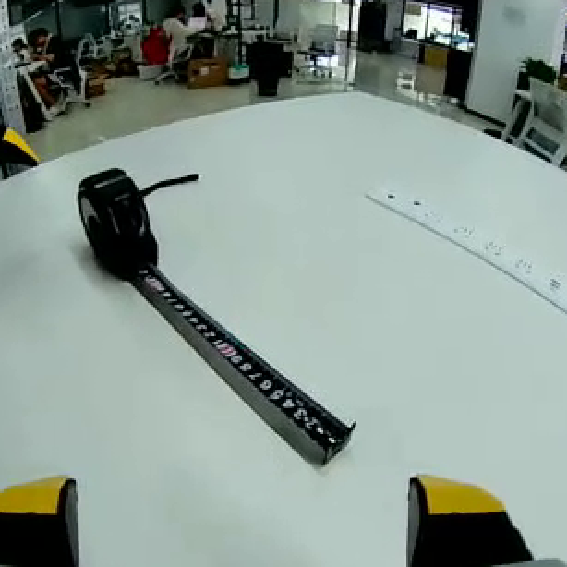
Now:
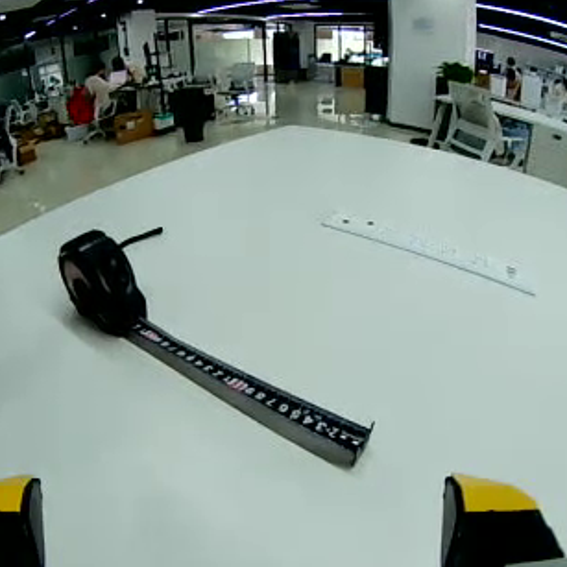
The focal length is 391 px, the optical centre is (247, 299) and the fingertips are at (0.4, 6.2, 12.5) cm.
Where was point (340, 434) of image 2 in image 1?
[317, 427]
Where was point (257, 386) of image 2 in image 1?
[245, 356]
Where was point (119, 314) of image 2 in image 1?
[126, 257]
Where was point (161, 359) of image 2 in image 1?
[159, 309]
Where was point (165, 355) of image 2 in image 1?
[164, 306]
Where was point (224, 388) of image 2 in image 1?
[212, 352]
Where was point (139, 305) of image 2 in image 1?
[150, 250]
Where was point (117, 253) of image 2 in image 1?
[131, 195]
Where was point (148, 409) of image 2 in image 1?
[137, 361]
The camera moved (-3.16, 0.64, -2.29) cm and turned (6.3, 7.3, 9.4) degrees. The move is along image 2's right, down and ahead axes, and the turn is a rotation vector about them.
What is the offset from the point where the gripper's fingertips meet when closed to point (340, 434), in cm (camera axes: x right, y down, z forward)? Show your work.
Match in image 1: (317, 427)
Lens distortion: small
Without the rotation = (317, 427) rotated by (-6.3, -7.3, -9.4) degrees = (292, 464)
Disparity in x = 292 - 340 = -48 px
Pixels from centre = 292 - 247 = 45 px
Depth = (focal length · move right - pixels from centre · move ahead) / disparity = (391 · (-3.16) - 45 · (-2.29)) / (-48) = (-1235.56 - (-103.05)) / (-48) = -1132.51 / (-48) = 23.6 cm
Right of the camera ≈ 5.9 cm
Down from the camera ≈ 8.7 cm
From the fingertips = (right, down, depth) - fingertips = (5.9, 8.7, 23.6) - (0.4, 6.2, 12.5) = (5.5, 2.5, 11.1) cm
If I closed now, would that point be between the fingertips? no
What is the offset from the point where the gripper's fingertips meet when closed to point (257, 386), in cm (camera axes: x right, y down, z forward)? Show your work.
Match in image 1: (245, 356)
Lens distortion: small
Without the rotation = (245, 356) rotated by (-6.3, -7.3, -9.4) degrees = (208, 405)
Disparity in x = 208 - 257 = -49 px
Pixels from centre = 208 - 247 = -39 px
Depth = (focal length · move right - pixels from centre · move ahead) / disparity = (391 · (-3.16) - (-39) · (-2.29)) / (-49) = (-1235.56 - 89.31) / (-49) = -1324.87 / (-49) = 27.0 cm
Right of the camera ≈ 0.7 cm
Down from the camera ≈ 6.2 cm
From the fingertips = (right, down, depth) - fingertips = (0.7, 6.2, 27.0) - (0.4, 6.2, 12.5) = (0.3, 0.0, 14.5) cm
If I closed now, would that point be between the fingertips? no
